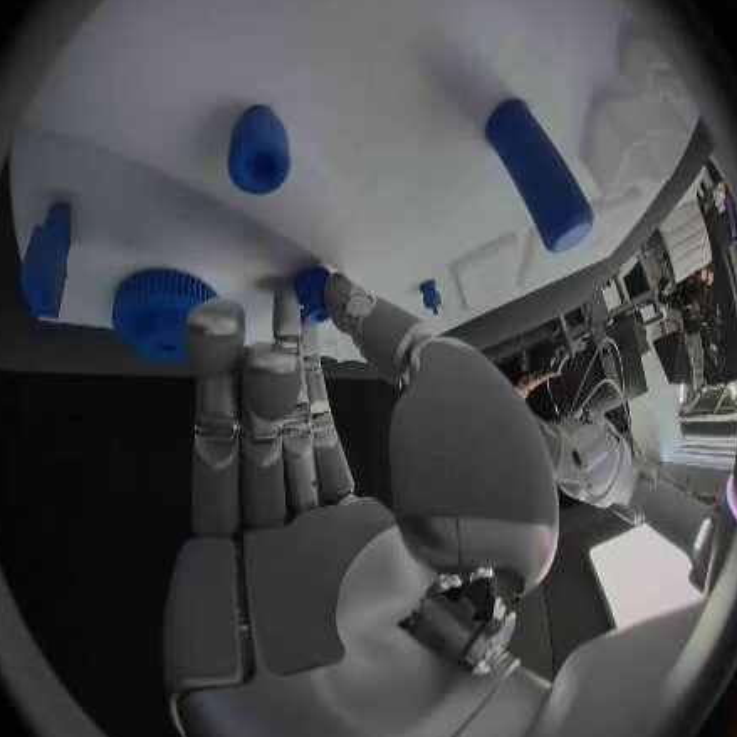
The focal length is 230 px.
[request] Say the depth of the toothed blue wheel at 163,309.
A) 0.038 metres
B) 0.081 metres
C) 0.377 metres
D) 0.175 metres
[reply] B
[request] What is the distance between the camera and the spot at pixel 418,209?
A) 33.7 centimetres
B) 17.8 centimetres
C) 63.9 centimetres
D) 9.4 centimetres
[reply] D
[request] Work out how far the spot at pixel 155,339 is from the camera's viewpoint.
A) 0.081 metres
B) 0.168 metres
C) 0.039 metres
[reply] A
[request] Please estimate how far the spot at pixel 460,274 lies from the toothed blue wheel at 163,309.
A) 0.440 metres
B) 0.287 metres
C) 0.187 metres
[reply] C
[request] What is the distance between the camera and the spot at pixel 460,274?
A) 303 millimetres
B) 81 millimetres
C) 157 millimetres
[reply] C
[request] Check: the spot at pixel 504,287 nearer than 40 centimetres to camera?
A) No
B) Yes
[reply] B
